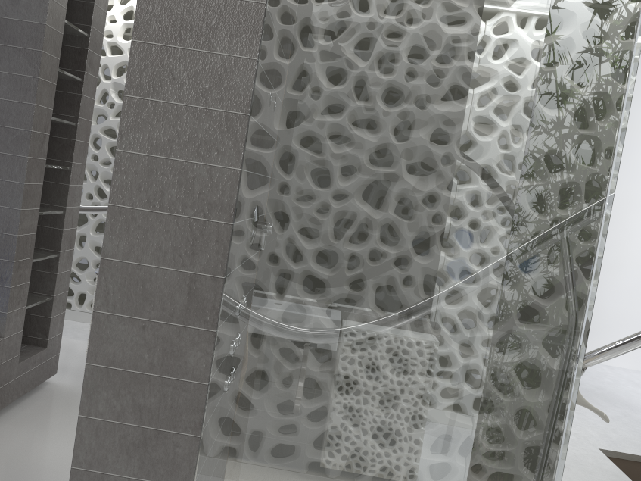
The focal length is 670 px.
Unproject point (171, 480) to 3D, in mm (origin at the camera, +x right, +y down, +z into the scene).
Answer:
(-371, 597, 1671)

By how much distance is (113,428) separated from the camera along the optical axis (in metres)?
1.67

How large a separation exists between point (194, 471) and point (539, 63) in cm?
130

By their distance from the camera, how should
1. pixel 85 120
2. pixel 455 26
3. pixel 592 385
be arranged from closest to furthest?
pixel 455 26 → pixel 85 120 → pixel 592 385

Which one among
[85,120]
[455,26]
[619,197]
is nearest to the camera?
[455,26]

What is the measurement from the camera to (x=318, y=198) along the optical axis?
1.62 meters

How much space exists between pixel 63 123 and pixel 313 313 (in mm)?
2721

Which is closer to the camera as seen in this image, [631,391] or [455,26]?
[455,26]

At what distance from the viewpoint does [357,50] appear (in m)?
1.59

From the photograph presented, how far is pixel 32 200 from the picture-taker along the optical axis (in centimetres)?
345

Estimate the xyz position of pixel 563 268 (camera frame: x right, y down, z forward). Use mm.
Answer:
(579, 67, 1620)

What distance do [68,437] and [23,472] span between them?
444 mm

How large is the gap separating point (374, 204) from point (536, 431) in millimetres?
675

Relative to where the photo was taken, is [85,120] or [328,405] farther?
[85,120]

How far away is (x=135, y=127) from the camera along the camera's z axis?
63.5 inches

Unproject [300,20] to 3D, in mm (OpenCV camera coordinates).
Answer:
(-47, -523, 1590)

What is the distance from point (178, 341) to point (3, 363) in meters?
2.23

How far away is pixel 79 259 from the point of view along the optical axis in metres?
6.39

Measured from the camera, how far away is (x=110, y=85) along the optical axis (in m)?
6.24

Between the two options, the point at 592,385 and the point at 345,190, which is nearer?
the point at 345,190

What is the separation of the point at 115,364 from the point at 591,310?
1.16 m

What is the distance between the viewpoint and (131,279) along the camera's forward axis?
164 cm

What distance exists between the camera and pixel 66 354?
482 cm
